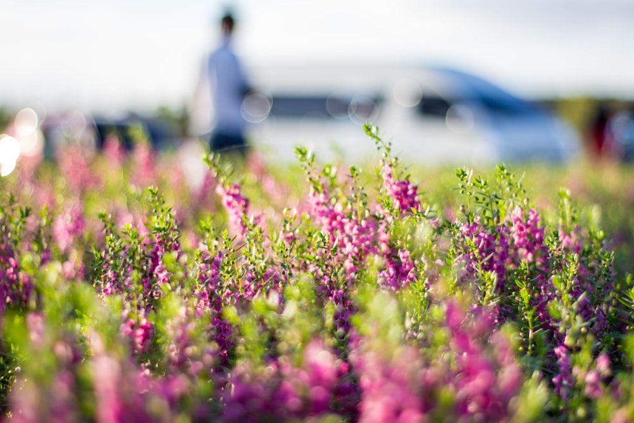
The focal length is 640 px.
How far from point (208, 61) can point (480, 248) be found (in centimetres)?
552

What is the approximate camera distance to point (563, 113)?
130 feet

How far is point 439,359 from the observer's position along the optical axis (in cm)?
218

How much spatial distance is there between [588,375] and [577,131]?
124 ft

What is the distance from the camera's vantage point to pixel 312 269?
2.88m

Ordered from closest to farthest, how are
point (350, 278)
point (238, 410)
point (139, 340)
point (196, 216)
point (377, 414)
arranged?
1. point (377, 414)
2. point (238, 410)
3. point (139, 340)
4. point (350, 278)
5. point (196, 216)

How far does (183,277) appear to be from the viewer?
2576 mm

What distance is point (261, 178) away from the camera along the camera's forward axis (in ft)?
19.7

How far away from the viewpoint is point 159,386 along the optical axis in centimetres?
182

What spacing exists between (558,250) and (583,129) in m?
38.1

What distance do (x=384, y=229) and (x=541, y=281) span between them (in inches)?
31.5

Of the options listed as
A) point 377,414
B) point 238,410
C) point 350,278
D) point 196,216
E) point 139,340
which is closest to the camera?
point 377,414

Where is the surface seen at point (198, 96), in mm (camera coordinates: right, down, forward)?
(-1495, -1451, 8141)

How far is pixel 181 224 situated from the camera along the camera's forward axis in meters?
5.02

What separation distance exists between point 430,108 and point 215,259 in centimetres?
1222

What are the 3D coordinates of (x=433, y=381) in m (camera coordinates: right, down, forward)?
(0.33, 0.48, 1.83)

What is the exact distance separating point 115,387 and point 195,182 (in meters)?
5.06

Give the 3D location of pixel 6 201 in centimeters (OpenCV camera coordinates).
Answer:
(-189, -6, 390)

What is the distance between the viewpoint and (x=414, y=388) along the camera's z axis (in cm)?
169

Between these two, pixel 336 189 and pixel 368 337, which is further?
pixel 336 189

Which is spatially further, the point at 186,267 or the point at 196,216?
the point at 196,216

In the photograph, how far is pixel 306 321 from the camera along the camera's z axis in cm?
203
